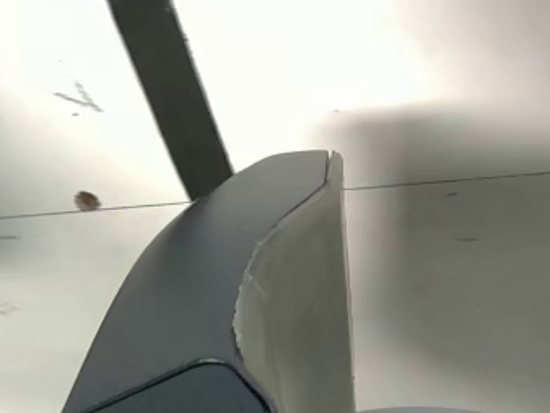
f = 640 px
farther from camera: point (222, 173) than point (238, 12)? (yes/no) Yes.
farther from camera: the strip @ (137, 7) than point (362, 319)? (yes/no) No.
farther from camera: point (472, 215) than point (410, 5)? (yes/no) Yes.
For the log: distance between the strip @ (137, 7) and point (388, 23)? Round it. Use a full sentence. The strip @ (137, 7) and point (388, 23) are 3 inches apart.
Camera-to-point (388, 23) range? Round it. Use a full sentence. In this image, the depth of point (388, 23) is roughly 6 inches.
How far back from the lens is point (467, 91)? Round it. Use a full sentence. Along the camera's viewing axis, point (467, 91) is 6 inches out.
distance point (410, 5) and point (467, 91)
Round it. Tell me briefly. Straight-line distance, point (410, 5) to point (467, 91): 1 inch.
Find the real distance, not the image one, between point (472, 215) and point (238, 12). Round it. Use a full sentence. Between point (472, 215) and point (238, 12), the distance is 3 inches.
